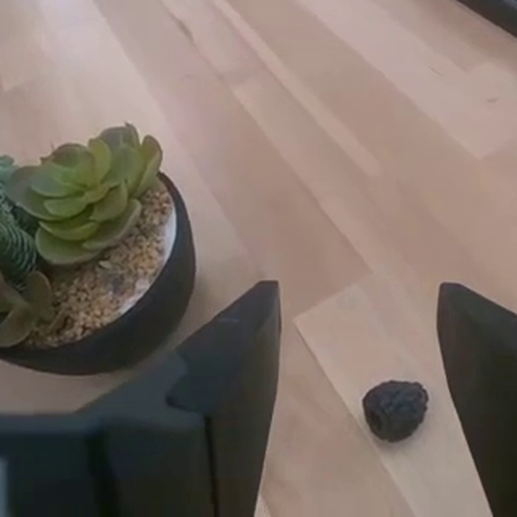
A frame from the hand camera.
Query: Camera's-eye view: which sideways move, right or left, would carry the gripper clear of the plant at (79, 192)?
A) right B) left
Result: A
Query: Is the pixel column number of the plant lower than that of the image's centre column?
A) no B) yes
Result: B
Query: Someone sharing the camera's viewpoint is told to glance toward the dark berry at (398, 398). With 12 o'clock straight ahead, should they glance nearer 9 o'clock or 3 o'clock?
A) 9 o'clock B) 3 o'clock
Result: B
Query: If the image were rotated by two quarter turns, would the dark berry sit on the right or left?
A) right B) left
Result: B
